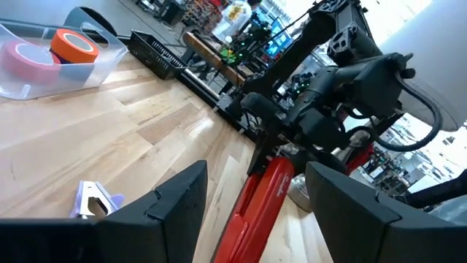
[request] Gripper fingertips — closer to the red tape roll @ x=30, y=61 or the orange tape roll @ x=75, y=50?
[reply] Looks like the red tape roll.
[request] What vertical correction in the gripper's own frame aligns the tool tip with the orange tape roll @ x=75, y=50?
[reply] It's 5.3 cm up in the gripper's frame.
